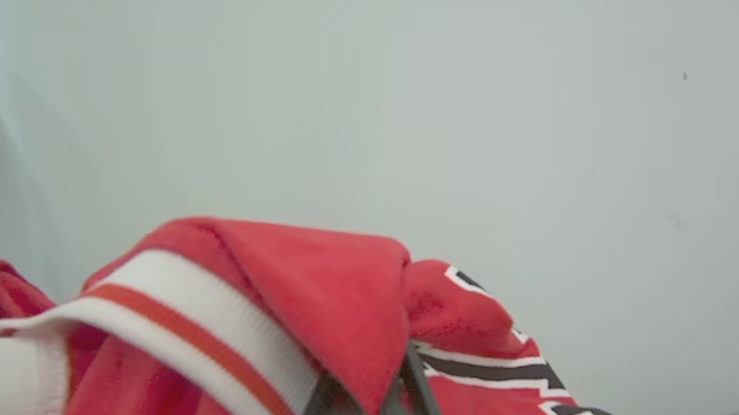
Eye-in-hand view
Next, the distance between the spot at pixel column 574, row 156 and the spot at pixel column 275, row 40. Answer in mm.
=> 412
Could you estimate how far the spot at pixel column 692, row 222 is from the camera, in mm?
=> 594
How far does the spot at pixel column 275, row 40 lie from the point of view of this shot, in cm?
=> 73
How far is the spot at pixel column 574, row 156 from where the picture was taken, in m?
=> 0.63
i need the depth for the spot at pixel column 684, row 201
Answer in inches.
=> 23
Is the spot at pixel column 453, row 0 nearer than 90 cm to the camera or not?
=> Yes.
